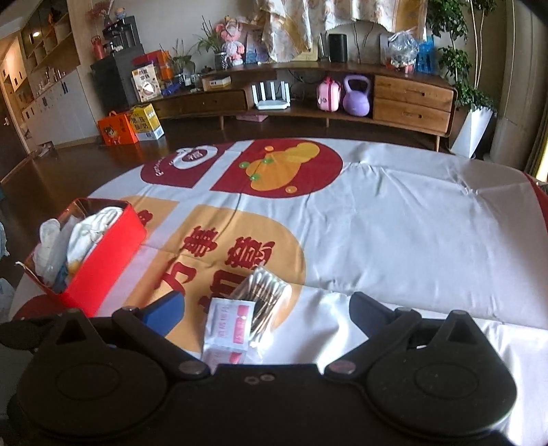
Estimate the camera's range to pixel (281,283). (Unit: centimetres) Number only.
26.1
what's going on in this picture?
a black gripper is reaching over a table with a patterned cloth and some small packaged items on it, with a wooden sideboard full of odds and ends behind.
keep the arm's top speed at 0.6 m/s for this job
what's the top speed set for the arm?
the arm's top speed is set to 0.6 m/s.
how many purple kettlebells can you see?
just one
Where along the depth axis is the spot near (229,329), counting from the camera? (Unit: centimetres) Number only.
24.4
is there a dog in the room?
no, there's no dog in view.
